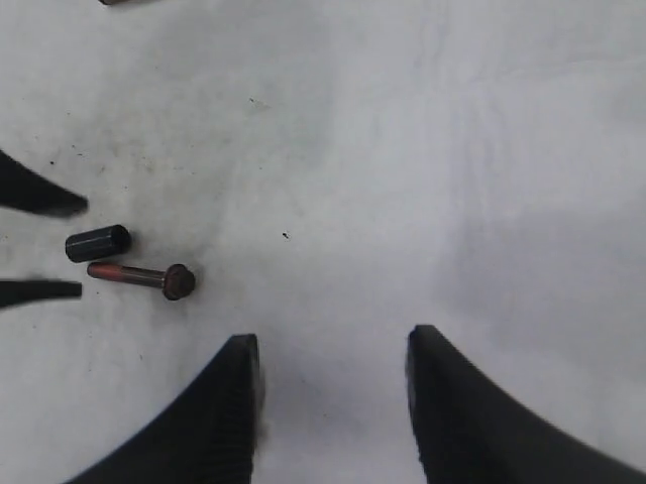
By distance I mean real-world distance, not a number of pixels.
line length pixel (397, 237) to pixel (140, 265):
15 centimetres
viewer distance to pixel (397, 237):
25 centimetres
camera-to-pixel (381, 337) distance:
24 centimetres
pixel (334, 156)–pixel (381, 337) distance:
10 centimetres
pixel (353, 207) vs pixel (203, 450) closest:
Pixel (203, 450)
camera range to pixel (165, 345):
28 centimetres
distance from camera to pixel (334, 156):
27 centimetres
